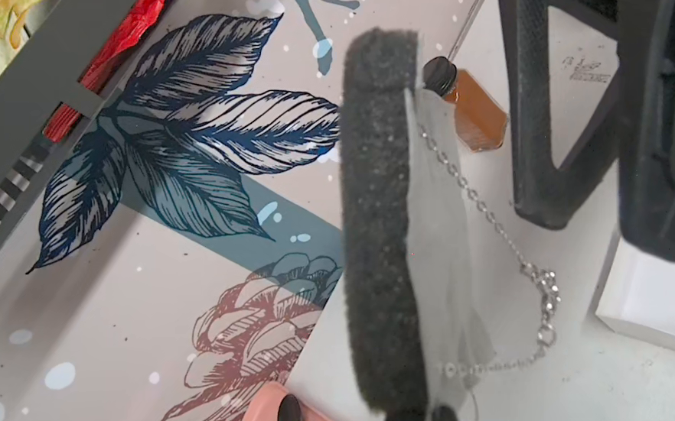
Estimate how far from the lens pixel (381, 21) is. Use inches.
=> 25.7 in
What's the camera's distance to pixel (237, 181) in inches?
=> 23.7 in
What's the z-distance of pixel (64, 296) from the camera in inches?
=> 21.4 in
Calculate the distance from pixel (64, 296) to pixel (132, 226). Use inches.
=> 3.1 in
How far off is pixel (62, 351) from whoever took this picture in inches?
=> 21.7 in
